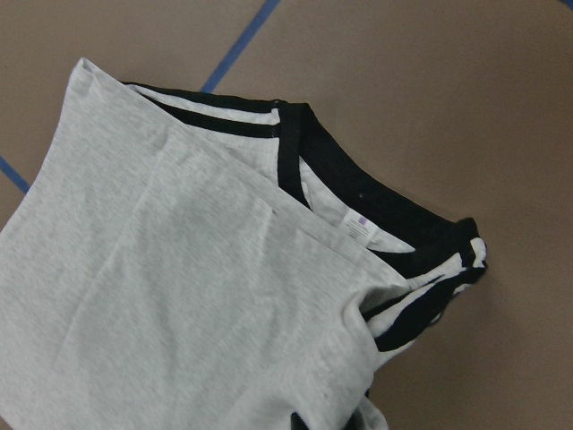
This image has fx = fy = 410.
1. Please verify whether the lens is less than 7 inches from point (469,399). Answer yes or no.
no
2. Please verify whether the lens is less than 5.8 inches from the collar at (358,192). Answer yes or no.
no
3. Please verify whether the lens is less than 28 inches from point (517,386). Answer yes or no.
yes
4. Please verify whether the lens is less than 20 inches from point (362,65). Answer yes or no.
yes
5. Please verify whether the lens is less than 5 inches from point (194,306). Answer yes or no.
no
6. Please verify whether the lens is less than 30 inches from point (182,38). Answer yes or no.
yes
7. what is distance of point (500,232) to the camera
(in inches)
11.6 inches
